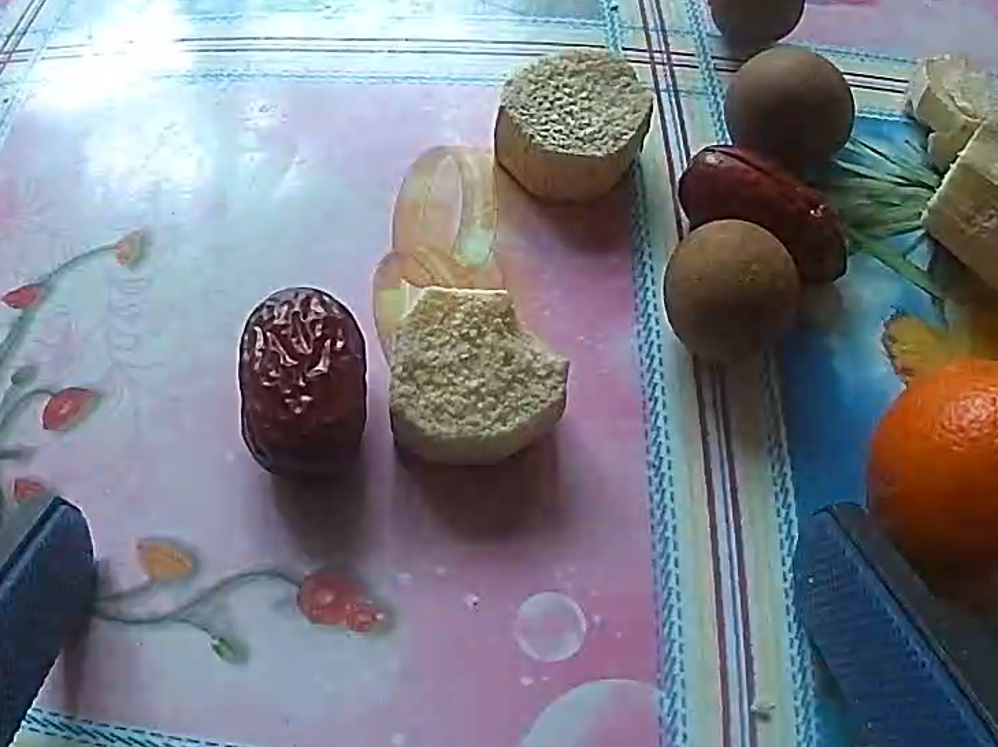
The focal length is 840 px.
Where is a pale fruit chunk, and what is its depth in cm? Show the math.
Pixel: (472, 393)
Edge pixels: (391, 372), (566, 381)
Size in pixels = √((566 - 391)² + (381 - 372)²) = 175 px
True size ≈ 2.4 cm
Depth = focal length · true size / size in pixels = 840 · 2.4 / 175 = 11.5 cm
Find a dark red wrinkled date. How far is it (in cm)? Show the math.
Pixel: (305, 368)
Edge pixels: (302, 287), (302, 475)
Size in pixels = 475 - 287 = 188 px
True size ≈ 2.6 cm
Depth = focal length · true size / size in pixels = 840 · 2.6 / 188 = 11.6 cm
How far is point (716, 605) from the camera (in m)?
0.11
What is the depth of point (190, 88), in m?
0.17
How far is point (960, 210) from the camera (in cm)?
13.0
